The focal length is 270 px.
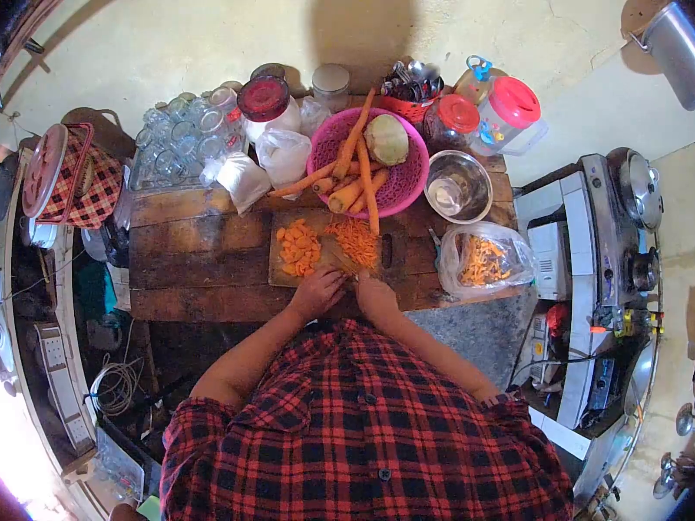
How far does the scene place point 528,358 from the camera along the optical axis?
1452 millimetres

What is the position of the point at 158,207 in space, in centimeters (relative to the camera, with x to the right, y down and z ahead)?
(-52.7, -14.3, 60.1)

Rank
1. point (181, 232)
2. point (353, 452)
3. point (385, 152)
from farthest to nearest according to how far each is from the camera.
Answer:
point (181, 232) → point (385, 152) → point (353, 452)

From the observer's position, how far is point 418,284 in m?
0.610

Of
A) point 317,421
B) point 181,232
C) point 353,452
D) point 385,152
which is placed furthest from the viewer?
point 181,232

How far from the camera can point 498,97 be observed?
0.433 m

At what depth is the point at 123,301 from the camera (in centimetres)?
110.2

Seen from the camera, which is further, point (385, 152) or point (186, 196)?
point (186, 196)

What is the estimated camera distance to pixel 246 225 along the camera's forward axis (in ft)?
1.957

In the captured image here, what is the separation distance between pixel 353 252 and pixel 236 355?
1.045ft

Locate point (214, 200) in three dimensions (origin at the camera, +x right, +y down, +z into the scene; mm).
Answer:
(-336, -149, 604)

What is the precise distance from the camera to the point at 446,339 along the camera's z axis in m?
1.407

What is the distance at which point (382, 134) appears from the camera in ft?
1.721

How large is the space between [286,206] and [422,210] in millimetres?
317

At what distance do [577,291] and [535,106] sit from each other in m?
1.028

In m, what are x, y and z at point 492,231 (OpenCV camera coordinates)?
(0.342, -0.067, 0.567)

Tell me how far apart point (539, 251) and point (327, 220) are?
152.6 cm

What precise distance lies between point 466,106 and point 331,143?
1.107 ft

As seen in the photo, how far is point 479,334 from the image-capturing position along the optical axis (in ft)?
4.717

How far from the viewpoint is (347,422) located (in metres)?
0.199

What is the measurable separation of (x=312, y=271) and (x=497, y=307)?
1.363 meters

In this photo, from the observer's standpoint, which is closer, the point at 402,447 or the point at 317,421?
the point at 402,447
